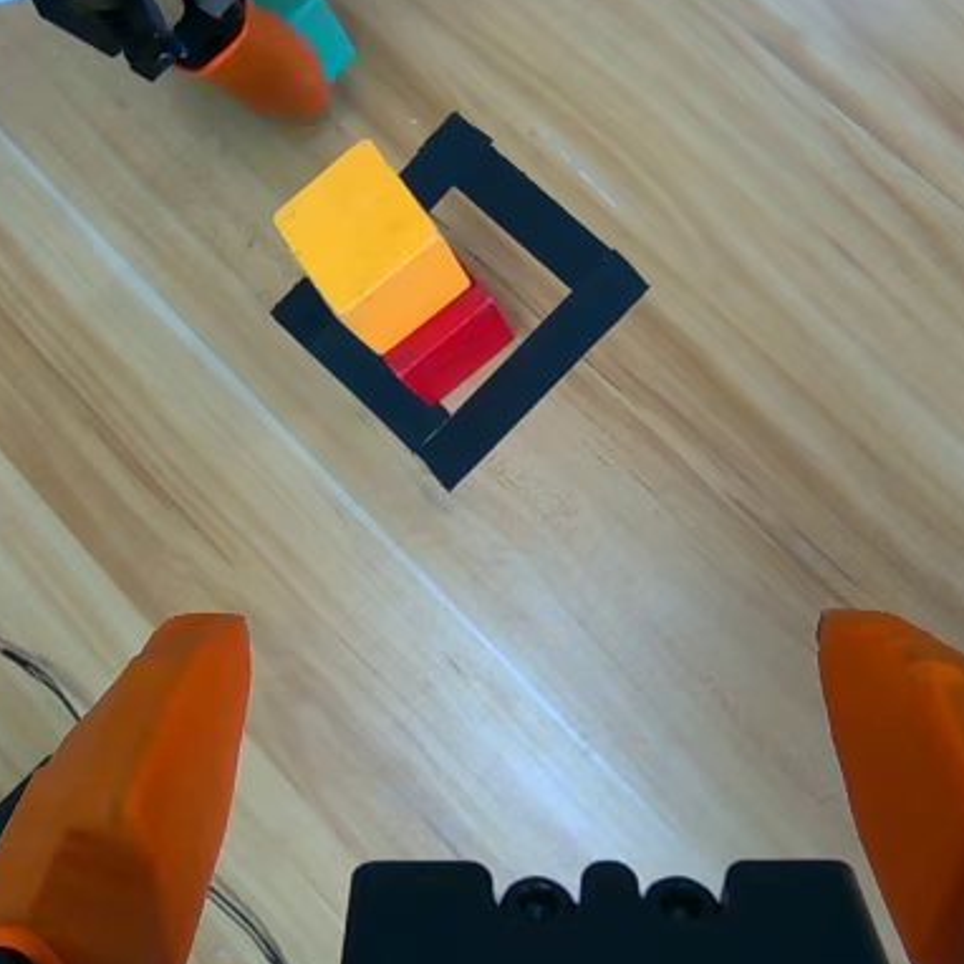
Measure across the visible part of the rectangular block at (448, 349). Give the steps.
True span ≈ 4.0 cm
Edges: (406, 383), (498, 309)
Apparent span = √((498 - 406)² + (383 - 309)²) = 118 px
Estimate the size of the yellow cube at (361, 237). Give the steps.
True span ≈ 5.2 cm
Edges: (318, 180), (425, 321)
Apparent span = √((425 - 318)² + (321 - 180)²) = 177 px
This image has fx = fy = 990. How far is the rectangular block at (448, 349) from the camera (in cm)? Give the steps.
Distance = focal length × true span / apparent span = 990 × 4.0 / 118 = 33.6 cm
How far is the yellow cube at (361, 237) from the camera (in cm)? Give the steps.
Distance = focal length × true span / apparent span = 990 × 5.2 / 177 = 29.1 cm
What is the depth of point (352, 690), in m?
0.366
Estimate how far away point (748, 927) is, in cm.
7.8
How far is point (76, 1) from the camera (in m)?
0.287
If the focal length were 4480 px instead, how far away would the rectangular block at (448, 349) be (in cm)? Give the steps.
Distance = focal length × true span / apparent span = 4480 × 4.0 / 118 = 151.9 cm
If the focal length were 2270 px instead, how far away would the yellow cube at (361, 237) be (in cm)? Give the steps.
Distance = focal length × true span / apparent span = 2270 × 5.2 / 177 = 66.7 cm
